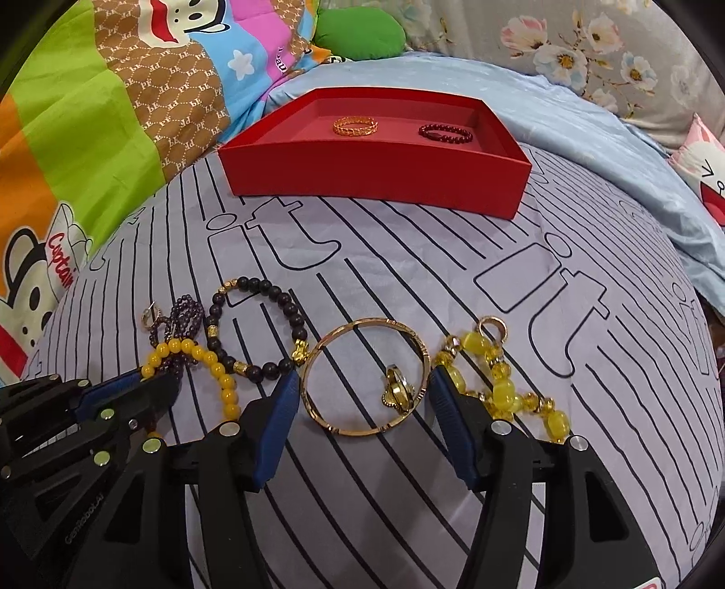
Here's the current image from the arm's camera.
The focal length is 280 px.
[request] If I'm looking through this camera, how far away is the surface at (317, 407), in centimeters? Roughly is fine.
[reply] Depth: 12 centimeters.
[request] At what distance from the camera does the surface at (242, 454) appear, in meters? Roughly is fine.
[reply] Depth: 0.07 meters.
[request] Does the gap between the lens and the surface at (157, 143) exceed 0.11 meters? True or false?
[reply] true
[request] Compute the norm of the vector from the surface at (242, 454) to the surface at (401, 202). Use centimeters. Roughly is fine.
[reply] My estimate is 19 centimeters.
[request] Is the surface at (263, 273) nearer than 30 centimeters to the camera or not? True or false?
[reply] true
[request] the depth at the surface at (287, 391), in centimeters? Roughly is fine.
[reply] About 10 centimeters from the camera.
